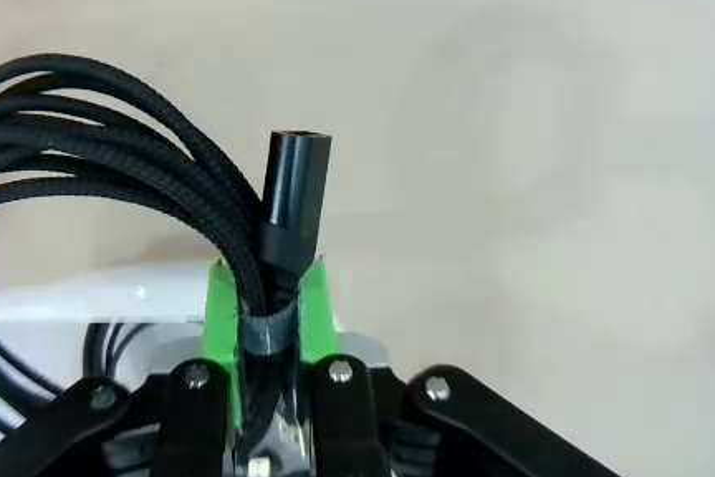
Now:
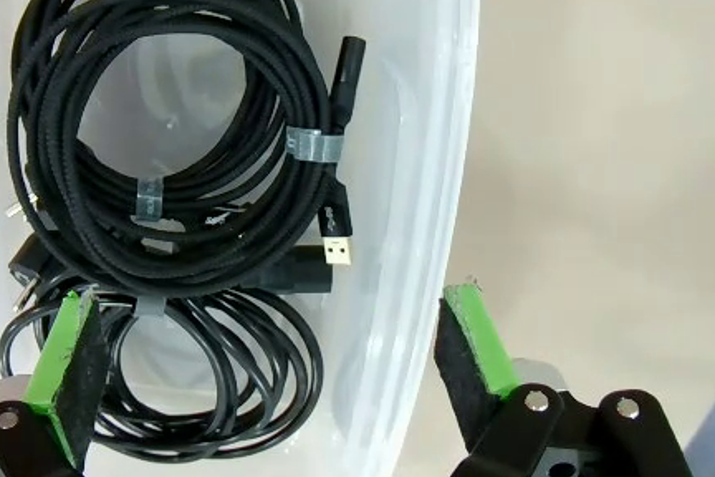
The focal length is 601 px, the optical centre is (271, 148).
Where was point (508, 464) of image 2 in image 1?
on the gripper
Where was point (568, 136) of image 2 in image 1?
[518, 355]
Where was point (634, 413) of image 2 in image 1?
on the gripper
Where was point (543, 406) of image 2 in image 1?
on the gripper
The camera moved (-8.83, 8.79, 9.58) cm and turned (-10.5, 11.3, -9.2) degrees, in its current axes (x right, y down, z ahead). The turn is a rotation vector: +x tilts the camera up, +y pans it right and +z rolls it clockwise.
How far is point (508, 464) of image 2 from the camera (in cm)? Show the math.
Match in image 1: it moves with the camera, so can't triangulate
Depth ≈ 7.8 cm
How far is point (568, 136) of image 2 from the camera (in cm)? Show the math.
Match in image 1: (518, 355)
Lens distortion: too large to triangulate
Depth ≈ 28.8 cm
